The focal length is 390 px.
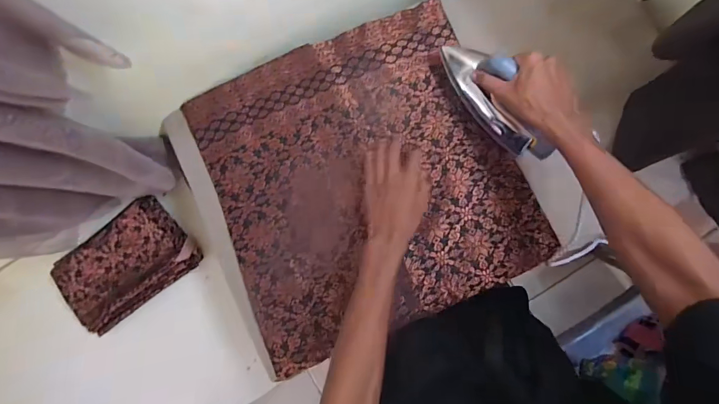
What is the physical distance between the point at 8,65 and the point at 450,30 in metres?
0.583

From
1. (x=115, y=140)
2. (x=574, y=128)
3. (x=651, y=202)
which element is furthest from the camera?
(x=115, y=140)

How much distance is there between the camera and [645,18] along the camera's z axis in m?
0.607

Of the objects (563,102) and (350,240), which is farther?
(350,240)

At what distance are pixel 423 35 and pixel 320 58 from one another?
0.590 feet

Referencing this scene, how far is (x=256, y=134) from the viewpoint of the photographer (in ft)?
2.227

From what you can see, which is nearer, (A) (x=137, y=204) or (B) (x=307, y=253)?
(B) (x=307, y=253)

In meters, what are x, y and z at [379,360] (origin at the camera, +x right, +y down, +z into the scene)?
(0.025, 0.190, 0.472)

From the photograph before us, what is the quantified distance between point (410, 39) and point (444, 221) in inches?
12.37

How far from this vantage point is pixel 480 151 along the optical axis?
0.627m

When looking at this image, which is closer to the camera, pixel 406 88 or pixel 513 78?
pixel 513 78

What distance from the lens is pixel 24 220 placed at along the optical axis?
698 millimetres

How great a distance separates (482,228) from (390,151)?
0.194m

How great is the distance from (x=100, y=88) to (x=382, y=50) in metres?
0.416

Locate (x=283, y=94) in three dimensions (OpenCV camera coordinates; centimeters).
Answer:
(-13.0, -18.6, 67.3)

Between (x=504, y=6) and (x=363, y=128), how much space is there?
32.0cm

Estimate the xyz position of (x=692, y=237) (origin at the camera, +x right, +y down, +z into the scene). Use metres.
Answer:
(0.315, 0.034, 0.358)

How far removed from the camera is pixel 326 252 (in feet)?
2.101

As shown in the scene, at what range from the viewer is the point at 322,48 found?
26.34 inches

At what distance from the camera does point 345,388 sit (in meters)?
0.432

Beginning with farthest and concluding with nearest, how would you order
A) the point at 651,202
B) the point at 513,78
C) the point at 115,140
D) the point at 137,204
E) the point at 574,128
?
the point at 137,204
the point at 115,140
the point at 513,78
the point at 574,128
the point at 651,202

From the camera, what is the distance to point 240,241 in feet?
2.170

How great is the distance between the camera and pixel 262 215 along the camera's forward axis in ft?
2.176
